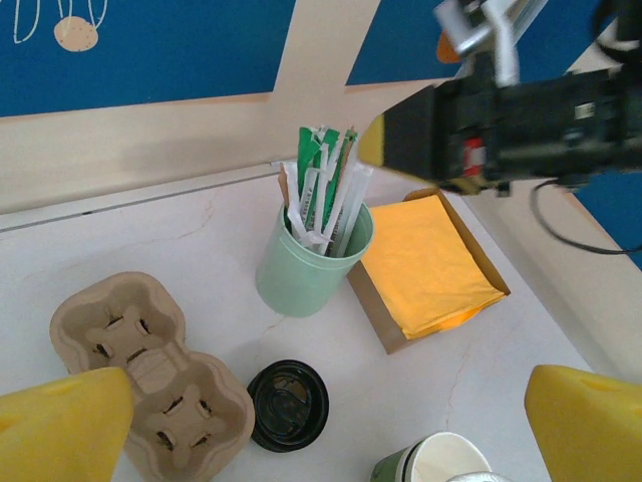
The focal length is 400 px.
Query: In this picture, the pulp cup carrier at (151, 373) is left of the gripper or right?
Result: Left
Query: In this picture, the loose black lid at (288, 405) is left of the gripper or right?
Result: Left
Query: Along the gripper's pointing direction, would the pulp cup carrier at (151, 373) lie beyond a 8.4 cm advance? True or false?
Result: True
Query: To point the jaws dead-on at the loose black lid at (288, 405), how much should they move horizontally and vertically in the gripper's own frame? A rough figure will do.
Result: 4 cm to the left / 28 cm down
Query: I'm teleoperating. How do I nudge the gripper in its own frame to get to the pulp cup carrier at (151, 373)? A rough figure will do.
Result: 16 cm to the left / 19 cm down / 20 cm forward
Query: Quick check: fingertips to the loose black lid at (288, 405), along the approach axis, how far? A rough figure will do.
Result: 24 cm
